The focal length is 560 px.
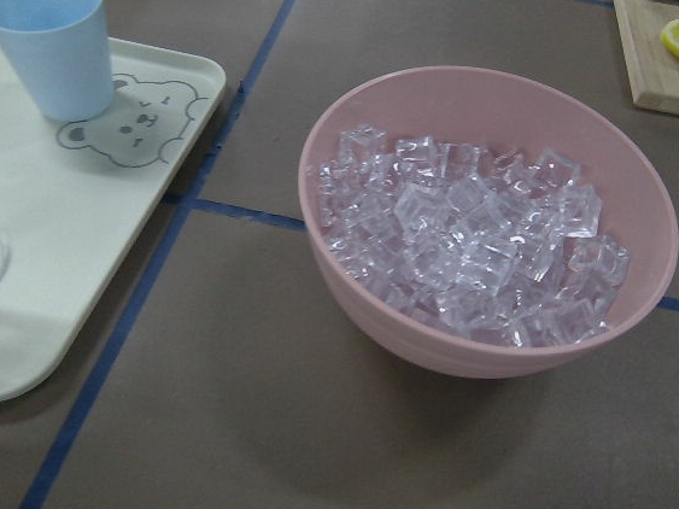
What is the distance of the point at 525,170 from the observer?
0.36m

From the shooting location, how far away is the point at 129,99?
1.493 ft

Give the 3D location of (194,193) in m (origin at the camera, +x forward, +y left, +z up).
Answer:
(0.404, 0.103, 0.044)

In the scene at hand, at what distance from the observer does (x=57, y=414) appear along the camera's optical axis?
11.93 inches

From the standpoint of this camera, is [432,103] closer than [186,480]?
No

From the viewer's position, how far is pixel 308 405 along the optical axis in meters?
0.32

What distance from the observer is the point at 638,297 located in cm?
28.2

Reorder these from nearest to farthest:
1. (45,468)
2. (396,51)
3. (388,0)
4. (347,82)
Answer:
(45,468)
(347,82)
(396,51)
(388,0)

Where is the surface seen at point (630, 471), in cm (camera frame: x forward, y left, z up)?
(30.6, -16.1, -12.0)

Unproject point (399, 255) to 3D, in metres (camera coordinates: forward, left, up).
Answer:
(0.306, -0.033, 0.000)

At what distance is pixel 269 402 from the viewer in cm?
31.5

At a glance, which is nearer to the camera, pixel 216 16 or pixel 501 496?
pixel 501 496

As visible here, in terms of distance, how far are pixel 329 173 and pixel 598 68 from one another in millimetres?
359

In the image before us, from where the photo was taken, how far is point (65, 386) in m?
0.31

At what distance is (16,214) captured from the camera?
1.244ft

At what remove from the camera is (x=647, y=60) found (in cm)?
52.4

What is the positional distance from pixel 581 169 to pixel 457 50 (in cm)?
23.8

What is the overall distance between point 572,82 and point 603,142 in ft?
0.68

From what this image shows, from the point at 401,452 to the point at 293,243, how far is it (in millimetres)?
155

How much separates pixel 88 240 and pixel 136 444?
14.4 cm

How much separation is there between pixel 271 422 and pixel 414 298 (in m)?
0.10

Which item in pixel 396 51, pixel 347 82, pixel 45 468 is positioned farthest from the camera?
pixel 396 51

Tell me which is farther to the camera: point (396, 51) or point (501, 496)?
point (396, 51)
